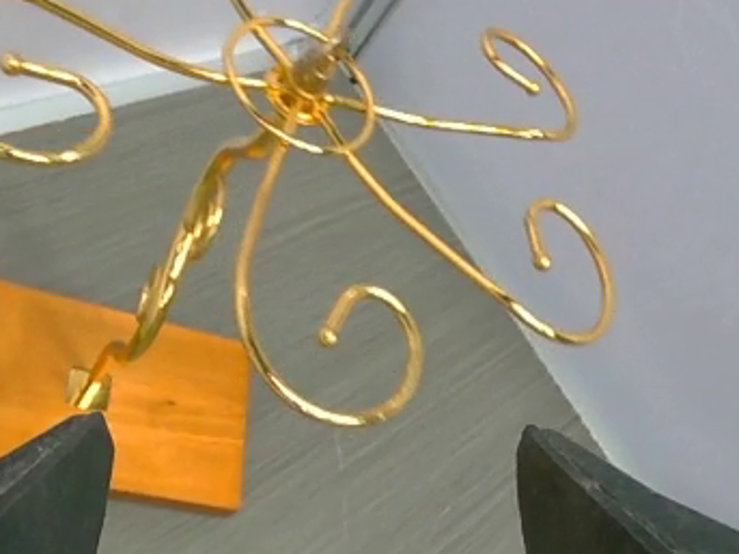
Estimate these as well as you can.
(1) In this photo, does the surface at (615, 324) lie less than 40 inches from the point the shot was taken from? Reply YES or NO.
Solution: YES
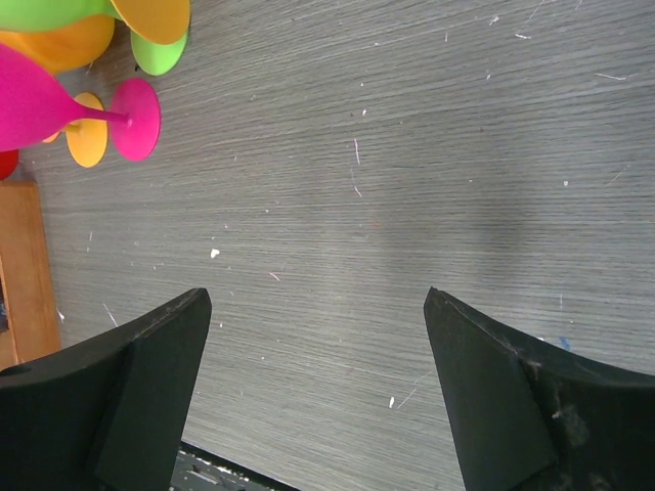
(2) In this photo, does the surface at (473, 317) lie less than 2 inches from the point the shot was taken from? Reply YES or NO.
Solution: NO
